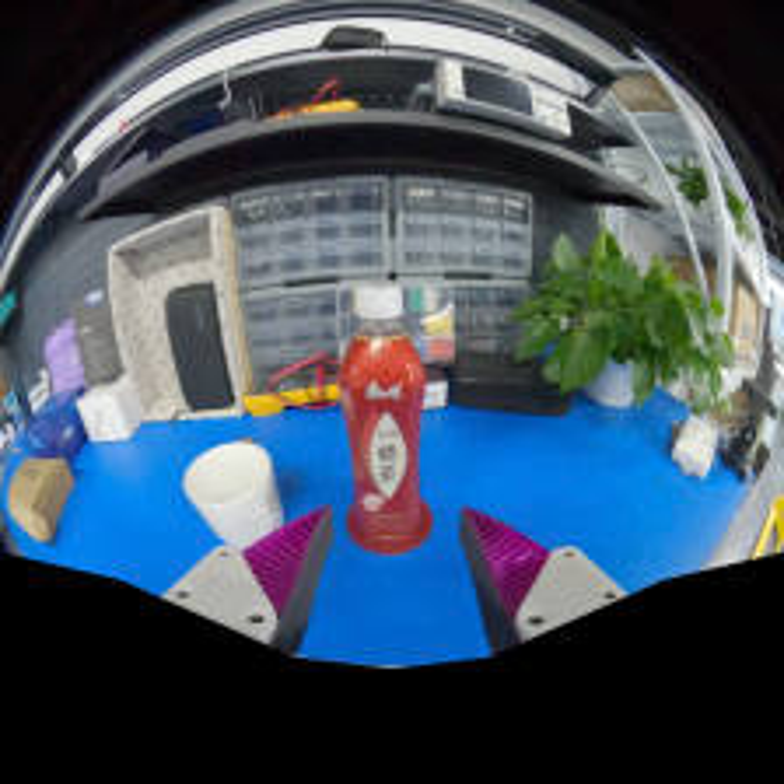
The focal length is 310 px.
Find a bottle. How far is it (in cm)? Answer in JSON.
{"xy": [383, 376], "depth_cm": 19.6}
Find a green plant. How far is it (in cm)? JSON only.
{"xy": [607, 299], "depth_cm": 39.4}
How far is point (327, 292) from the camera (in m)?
0.514
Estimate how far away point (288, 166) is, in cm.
47.8
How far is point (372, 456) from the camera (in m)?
0.221
